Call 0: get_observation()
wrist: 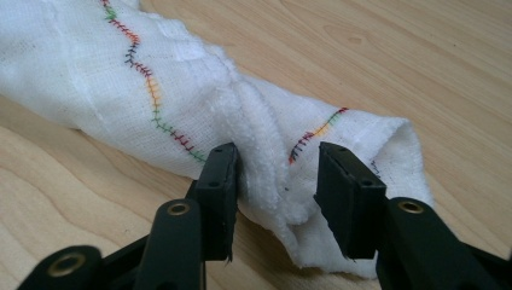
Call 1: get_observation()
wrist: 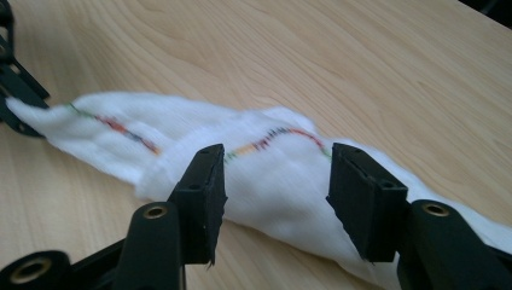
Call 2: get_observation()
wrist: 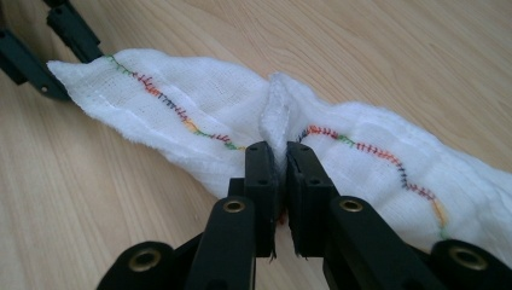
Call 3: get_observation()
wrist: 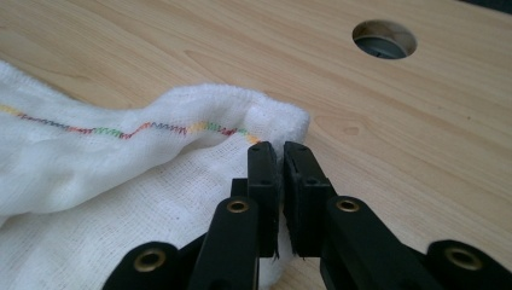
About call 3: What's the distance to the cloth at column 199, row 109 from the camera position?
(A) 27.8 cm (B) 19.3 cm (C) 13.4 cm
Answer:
(C)
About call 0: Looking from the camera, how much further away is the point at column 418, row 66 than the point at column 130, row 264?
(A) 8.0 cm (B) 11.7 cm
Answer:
(B)
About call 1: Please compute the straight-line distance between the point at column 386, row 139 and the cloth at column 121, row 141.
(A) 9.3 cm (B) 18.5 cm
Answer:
(B)
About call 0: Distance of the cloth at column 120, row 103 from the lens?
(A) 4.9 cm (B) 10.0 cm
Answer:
(B)
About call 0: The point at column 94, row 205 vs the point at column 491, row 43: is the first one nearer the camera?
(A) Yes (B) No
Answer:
(A)
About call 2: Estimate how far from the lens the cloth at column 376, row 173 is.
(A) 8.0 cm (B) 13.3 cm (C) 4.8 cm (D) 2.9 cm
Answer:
(B)
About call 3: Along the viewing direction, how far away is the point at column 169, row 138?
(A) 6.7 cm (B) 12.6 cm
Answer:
(B)
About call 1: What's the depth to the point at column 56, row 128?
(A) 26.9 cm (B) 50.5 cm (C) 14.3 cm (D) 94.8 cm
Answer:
(C)
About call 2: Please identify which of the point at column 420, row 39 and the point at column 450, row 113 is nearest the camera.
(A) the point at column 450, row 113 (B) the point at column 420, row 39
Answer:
(A)
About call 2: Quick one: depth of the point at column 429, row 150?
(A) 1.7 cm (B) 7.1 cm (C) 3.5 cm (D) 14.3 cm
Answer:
(D)
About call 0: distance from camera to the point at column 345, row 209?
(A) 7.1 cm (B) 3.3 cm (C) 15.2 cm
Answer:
(A)
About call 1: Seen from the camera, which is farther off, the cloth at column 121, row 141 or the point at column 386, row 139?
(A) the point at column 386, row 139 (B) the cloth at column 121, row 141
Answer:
(A)
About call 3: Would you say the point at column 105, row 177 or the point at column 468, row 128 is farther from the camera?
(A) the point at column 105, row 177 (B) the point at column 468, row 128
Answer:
(B)
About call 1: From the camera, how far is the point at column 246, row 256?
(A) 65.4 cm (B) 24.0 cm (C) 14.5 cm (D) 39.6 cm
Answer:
(C)
